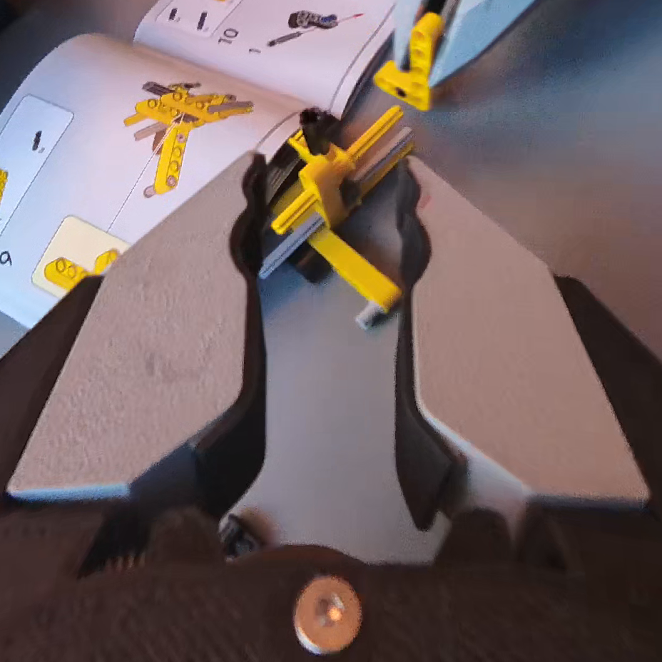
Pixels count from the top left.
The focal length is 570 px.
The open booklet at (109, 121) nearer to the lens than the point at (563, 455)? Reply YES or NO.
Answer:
NO.
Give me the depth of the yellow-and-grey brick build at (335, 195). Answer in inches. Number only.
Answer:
6.8
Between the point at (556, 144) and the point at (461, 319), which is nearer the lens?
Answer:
point at (461, 319)
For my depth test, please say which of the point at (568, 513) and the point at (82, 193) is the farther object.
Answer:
point at (82, 193)
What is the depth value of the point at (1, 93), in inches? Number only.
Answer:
9.0
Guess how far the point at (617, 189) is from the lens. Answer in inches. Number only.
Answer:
7.3
